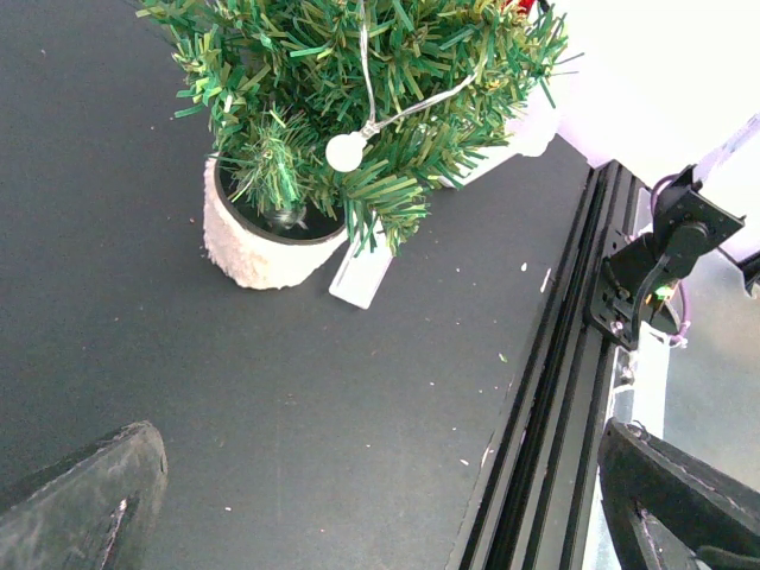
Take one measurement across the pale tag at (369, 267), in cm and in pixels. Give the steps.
Real size ≈ 3.8 cm
Edges: (345, 255), (384, 275)
Size in pixels = √((384 − 345)² + (275 − 255)²) = 44 px
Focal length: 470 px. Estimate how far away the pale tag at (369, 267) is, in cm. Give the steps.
Depth = focal length × real size / size in pixels = 470 × 3.8 / 44 = 40.6 cm
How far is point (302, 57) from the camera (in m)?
0.179
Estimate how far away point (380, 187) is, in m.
0.215
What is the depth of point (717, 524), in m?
0.062
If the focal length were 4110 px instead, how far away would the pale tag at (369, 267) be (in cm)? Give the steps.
Depth = focal length × real size / size in pixels = 4110 × 3.8 / 44 = 355.0 cm
